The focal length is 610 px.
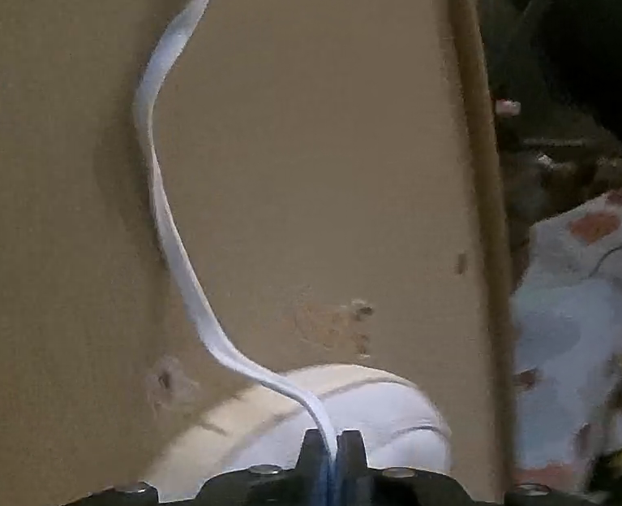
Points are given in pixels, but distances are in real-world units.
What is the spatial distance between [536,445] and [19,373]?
0.861 m

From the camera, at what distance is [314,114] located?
223 millimetres

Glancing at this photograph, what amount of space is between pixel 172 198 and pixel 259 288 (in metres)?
0.048

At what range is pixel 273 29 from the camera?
203mm

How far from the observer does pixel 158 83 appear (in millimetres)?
168

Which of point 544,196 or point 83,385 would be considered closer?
point 83,385

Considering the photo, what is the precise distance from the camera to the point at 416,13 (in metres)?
0.274

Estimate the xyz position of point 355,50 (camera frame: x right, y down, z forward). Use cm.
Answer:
(1.7, -8.3, 24.0)

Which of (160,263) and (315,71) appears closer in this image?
(160,263)

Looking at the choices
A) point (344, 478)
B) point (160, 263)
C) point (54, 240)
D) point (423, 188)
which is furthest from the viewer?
point (423, 188)

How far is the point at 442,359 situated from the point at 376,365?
68 mm

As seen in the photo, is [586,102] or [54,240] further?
[586,102]

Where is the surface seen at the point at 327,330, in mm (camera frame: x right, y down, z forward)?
(6, 31, 239)

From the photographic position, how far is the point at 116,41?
0.509 ft

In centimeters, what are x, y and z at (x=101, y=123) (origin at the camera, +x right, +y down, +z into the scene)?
(-5.6, -3.5, 15.5)

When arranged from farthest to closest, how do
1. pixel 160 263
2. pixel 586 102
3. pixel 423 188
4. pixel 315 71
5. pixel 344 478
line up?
1. pixel 586 102
2. pixel 423 188
3. pixel 315 71
4. pixel 160 263
5. pixel 344 478

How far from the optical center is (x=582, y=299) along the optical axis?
3.350ft

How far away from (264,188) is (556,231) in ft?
3.634

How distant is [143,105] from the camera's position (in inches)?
6.48

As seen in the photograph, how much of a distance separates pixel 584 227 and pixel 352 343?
105.5 cm

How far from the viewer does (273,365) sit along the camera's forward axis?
0.216 metres

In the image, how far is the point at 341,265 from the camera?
24.3 centimetres

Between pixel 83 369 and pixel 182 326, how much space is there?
3.6cm
